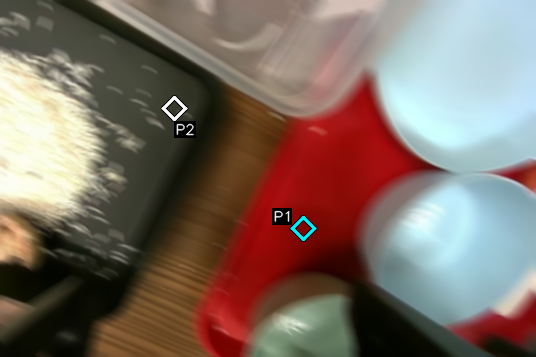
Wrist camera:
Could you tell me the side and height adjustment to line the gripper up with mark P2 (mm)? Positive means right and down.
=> [-33, -20]
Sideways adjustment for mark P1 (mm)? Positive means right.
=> 62
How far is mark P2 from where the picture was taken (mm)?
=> 214
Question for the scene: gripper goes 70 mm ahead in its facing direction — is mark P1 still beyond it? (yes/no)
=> yes
